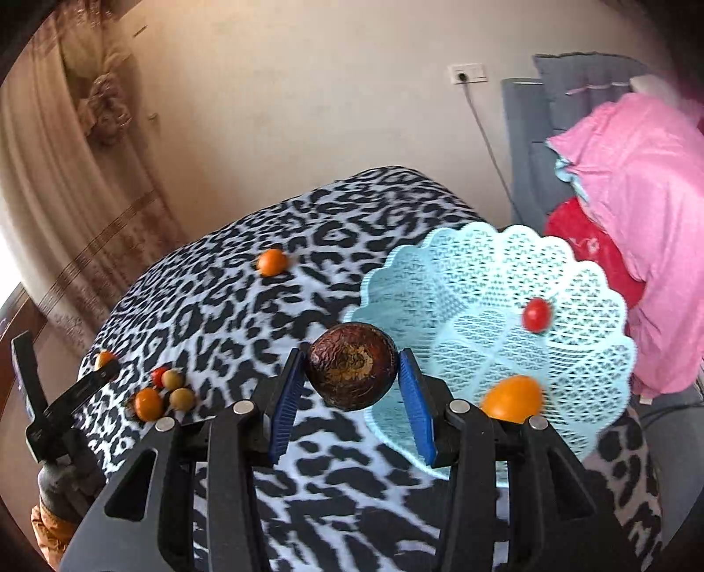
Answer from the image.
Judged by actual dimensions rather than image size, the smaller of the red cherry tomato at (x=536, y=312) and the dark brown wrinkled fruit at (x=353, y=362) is the red cherry tomato.
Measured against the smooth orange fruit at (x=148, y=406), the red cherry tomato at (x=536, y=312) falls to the right in the image.
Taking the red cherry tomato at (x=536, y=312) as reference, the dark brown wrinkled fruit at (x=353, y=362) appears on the left side in the photo.
